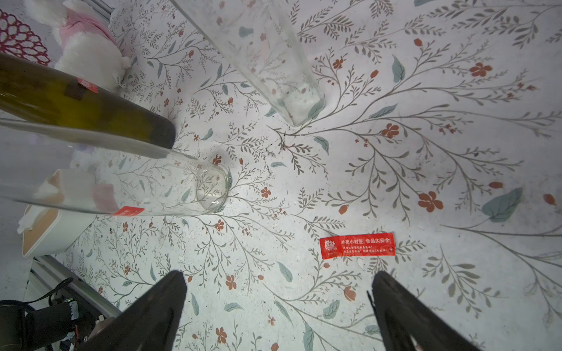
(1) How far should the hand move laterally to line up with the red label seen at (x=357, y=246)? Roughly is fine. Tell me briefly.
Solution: 8 centimeters to the right, approximately.
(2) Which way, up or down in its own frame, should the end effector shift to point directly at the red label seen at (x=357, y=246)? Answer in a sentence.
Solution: The gripper should go down.
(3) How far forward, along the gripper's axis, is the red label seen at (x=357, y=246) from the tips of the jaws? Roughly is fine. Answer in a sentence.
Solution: I'd say 9 centimeters.
